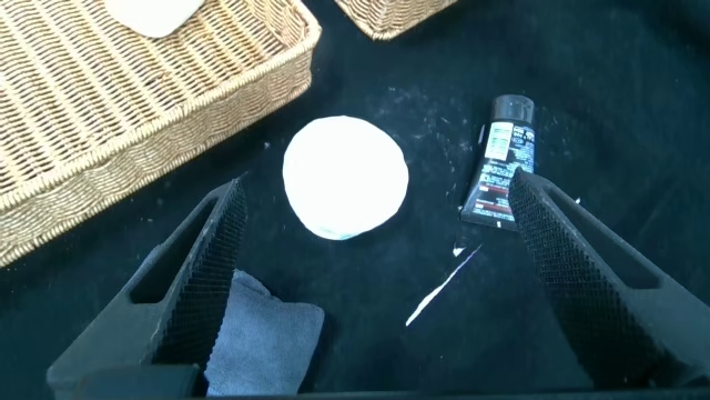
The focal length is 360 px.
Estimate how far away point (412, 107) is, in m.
0.377
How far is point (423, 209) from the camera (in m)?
0.337
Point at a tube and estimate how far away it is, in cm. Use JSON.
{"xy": [501, 161], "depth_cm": 33.8}
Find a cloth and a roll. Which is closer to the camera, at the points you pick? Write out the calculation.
Cloth: pixel (261, 350), depth ≈ 23.1 cm
Roll: pixel (345, 177), depth ≈ 29.3 cm
Depths: 23.1 < 29.3
Closer: cloth
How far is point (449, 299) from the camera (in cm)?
31.1
